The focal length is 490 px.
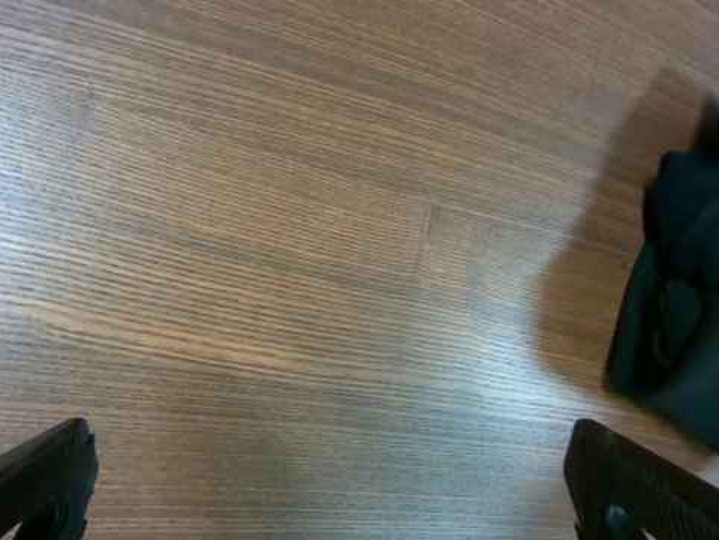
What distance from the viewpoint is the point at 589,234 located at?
0.977 ft

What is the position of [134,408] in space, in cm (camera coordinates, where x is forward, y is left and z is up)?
(19.9, 9.5, -5.8)

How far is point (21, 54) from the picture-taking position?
0.605ft

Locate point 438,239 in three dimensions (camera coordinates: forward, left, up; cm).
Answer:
(25.7, -4.1, 1.6)

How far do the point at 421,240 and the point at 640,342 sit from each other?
153 millimetres

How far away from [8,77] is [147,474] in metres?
0.171

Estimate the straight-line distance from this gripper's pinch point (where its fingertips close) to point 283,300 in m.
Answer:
0.135

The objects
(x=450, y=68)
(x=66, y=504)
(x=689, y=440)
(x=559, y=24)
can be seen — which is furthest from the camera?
(x=689, y=440)

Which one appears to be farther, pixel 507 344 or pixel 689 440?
pixel 689 440

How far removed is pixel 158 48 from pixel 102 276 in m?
0.100

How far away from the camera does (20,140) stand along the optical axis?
0.184 metres

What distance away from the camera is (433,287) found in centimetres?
25.6

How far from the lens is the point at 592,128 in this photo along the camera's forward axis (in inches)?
11.78

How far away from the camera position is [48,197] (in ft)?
0.616

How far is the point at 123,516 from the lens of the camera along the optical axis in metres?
0.197

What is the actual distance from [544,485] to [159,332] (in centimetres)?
23.0

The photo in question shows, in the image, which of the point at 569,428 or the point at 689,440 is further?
the point at 689,440

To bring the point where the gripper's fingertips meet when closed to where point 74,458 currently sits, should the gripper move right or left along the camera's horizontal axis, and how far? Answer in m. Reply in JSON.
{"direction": "left", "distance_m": 0.046}

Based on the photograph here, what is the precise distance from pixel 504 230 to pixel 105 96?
207 millimetres

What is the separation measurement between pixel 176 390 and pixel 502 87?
0.757ft

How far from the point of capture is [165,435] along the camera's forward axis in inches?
8.04

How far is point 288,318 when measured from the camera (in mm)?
226

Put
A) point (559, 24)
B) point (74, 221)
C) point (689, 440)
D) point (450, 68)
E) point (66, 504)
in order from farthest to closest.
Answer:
point (689, 440) > point (559, 24) > point (450, 68) > point (74, 221) > point (66, 504)

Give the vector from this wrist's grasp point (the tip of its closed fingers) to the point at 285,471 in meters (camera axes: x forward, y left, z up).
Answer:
(0.130, 0.029, -0.060)

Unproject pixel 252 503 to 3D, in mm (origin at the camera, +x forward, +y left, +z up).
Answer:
(219, 49, -106)

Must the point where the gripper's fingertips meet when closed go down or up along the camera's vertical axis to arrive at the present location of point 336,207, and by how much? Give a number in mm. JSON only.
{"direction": "up", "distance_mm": 64}
